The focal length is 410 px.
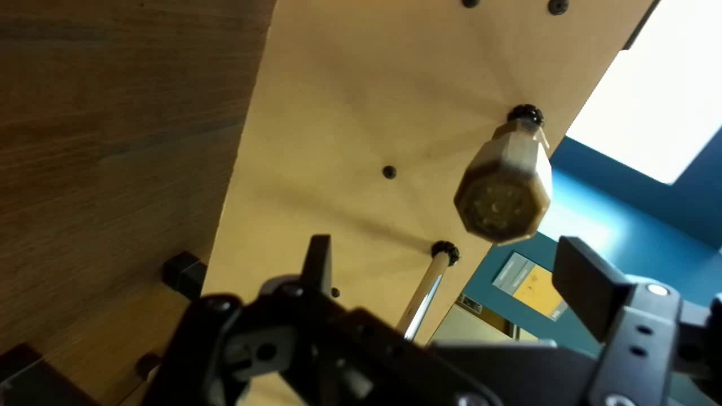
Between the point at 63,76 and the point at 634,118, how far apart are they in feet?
11.092

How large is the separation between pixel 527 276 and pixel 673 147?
68.21 inches

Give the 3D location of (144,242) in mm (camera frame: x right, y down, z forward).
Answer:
(-728, 129, 1374)

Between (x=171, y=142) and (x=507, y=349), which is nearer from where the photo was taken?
(x=507, y=349)

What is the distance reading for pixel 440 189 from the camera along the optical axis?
15.71 inches

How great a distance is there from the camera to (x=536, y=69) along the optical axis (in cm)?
33.6

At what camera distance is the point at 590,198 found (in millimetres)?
3168

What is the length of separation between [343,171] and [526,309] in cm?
212.2

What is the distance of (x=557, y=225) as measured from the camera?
2.597 meters

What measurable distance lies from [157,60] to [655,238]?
3229mm

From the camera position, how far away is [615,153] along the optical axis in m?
3.138

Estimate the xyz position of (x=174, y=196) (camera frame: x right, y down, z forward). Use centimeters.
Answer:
(-63.4, -2.5, 138.7)

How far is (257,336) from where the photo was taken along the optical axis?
0.365 ft

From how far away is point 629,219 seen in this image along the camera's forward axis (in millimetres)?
3061

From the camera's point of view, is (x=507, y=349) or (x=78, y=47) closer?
(x=507, y=349)

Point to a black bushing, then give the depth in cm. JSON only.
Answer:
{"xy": [448, 249], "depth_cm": 41.6}

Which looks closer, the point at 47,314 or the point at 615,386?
the point at 615,386

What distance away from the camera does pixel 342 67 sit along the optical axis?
39.6 centimetres
